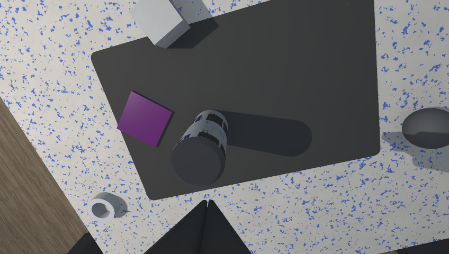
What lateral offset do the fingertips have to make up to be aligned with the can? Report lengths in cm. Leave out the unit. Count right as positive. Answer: -1.3
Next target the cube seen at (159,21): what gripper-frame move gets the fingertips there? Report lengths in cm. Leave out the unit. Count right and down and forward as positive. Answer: -7.0, -11.5, +17.6
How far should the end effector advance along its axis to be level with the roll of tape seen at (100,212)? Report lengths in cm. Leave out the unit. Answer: 20.8
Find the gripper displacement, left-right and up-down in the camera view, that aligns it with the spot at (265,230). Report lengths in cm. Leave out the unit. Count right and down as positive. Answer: +8.3, +22.9
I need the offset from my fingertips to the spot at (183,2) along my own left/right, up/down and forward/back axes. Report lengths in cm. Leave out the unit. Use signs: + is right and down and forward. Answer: -4.9, -14.6, +22.4
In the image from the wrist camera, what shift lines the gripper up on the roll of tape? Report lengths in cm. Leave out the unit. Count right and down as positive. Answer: -21.9, +19.1
